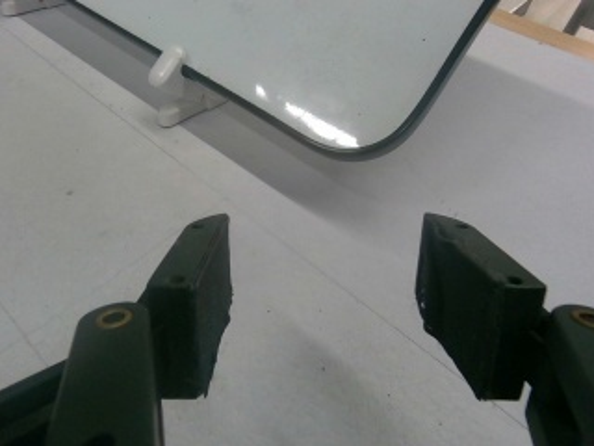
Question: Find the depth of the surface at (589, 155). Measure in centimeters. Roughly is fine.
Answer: Approx. 23 cm.

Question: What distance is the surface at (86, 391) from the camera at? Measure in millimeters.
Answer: Approx. 51 mm.

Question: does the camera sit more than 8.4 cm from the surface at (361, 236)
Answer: Yes.

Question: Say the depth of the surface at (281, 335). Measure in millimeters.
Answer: Approx. 145 mm.

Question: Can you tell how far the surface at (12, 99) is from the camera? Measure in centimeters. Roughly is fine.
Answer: Approx. 21 cm.

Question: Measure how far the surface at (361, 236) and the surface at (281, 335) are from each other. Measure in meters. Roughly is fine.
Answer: Approx. 0.06 m.

